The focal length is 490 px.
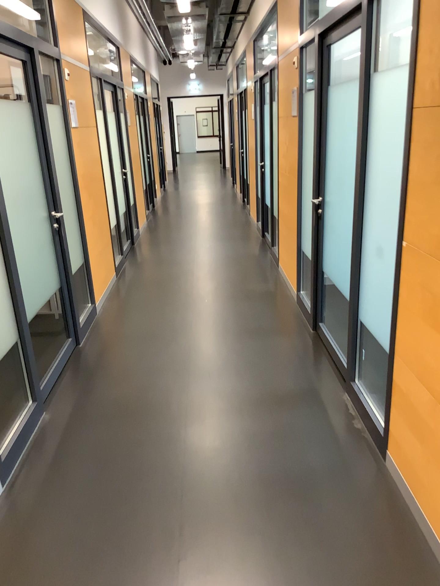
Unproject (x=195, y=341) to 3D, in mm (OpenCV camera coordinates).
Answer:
(-183, 412, 3676)

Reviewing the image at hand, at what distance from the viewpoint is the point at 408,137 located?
1.79m

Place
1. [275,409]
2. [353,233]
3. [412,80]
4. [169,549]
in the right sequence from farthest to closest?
1. [275,409]
2. [353,233]
3. [169,549]
4. [412,80]

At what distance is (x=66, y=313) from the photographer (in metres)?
3.56

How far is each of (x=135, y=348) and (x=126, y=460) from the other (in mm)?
1276

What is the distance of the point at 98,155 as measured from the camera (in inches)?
185

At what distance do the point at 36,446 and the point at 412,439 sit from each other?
1.84m

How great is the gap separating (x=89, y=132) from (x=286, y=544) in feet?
12.2

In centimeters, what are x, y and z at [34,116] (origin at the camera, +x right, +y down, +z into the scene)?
(-119, -109, 313)

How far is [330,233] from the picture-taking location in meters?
4.24

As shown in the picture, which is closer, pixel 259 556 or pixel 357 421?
pixel 259 556

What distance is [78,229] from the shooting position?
3.94 metres

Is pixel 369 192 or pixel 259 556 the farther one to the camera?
pixel 369 192

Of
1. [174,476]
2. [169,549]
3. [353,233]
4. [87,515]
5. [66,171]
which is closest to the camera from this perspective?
[169,549]

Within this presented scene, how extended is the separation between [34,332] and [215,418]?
1.69 meters

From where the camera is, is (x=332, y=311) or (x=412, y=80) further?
(x=332, y=311)

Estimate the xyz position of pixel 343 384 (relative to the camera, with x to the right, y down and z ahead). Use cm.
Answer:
(76, 60, 296)

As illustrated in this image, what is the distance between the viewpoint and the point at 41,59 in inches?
124

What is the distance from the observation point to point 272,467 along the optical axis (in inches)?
90.7

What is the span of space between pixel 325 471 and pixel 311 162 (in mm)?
2422

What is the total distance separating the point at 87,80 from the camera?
4422 mm

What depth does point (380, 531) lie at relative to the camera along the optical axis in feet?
6.32

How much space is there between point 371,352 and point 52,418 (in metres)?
1.98
